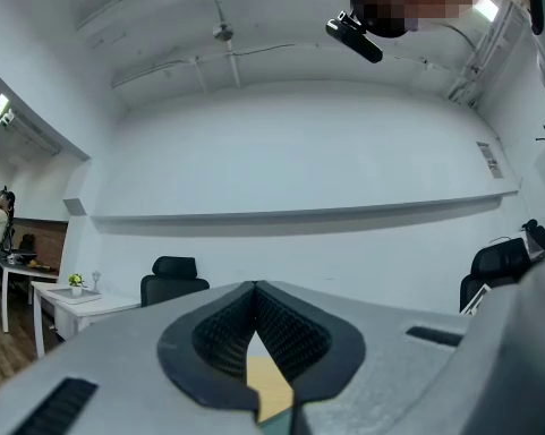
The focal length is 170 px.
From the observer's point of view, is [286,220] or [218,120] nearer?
[286,220]

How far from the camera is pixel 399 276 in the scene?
1.206 m

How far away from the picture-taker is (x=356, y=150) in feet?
4.462

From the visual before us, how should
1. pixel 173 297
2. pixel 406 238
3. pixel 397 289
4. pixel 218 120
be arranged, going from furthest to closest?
pixel 218 120, pixel 406 238, pixel 397 289, pixel 173 297

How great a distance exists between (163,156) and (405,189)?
2.199 metres

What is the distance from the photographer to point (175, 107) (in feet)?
5.322

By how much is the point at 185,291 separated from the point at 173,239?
1.527 ft

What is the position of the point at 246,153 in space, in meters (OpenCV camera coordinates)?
(-0.215, -0.543, 1.370)

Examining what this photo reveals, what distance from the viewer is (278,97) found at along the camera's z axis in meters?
1.580

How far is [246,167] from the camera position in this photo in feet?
4.367

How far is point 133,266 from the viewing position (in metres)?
1.257

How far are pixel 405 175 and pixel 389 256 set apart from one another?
69.8 centimetres

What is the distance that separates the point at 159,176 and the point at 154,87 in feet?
4.445

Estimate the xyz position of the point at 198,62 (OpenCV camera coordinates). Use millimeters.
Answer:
(-763, -1676, 1307)

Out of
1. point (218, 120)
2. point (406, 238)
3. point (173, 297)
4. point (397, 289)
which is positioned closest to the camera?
point (173, 297)

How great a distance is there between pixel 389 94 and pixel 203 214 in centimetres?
250.0

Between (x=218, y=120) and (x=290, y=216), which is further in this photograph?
(x=218, y=120)

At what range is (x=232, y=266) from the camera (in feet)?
4.149

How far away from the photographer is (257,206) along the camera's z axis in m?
1.231

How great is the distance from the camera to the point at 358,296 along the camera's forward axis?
1187 mm

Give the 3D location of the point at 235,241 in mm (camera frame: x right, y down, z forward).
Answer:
(-289, 194, 1317)

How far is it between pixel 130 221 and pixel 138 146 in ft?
2.802

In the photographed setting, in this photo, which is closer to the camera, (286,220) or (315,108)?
(286,220)
